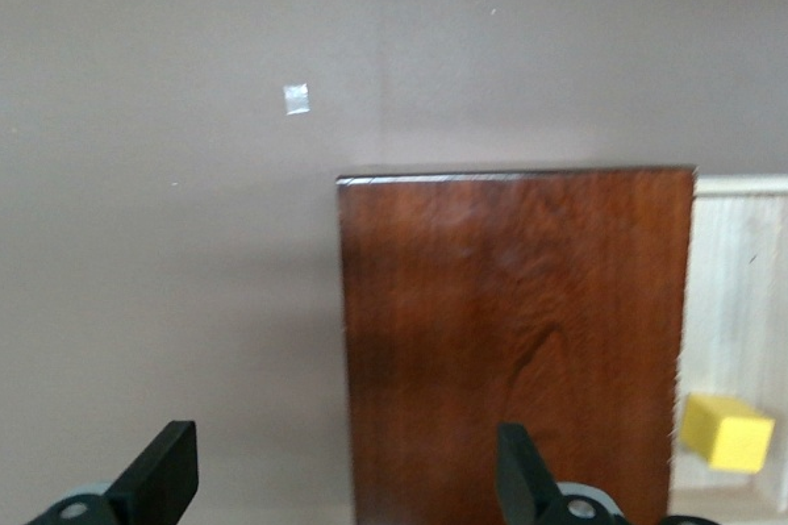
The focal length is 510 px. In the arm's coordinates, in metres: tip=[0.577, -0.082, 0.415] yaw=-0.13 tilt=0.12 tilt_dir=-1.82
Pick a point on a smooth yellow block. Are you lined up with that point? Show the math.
Smooth yellow block: pixel (722, 428)
Where the gripper would land: (370, 268)
Error right in the picture ≈ 0.304 m
Error up in the picture ≈ -0.163 m
Picture right, in the arm's axes = (cos(yaw), sin(yaw)) = (cos(-0.13), sin(-0.13)) = (0.992, -0.130)
Picture up, in the arm's axes = (-sin(yaw), cos(yaw)) = (0.130, 0.992)
Move = error right × picture right + error up × picture up = 0.304 × (0.992, -0.130) + (-0.163) × (0.130, 0.992) = (0.280, -0.201) m
Target = tip + move = (0.577, -0.082) + (0.280, -0.201) = (0.857, -0.283) m
Distance to move = √(0.280² + (-0.201)²) = 0.345 m
Lined up (within 0.02 m)? 0.345 ≥ 0.02, so no
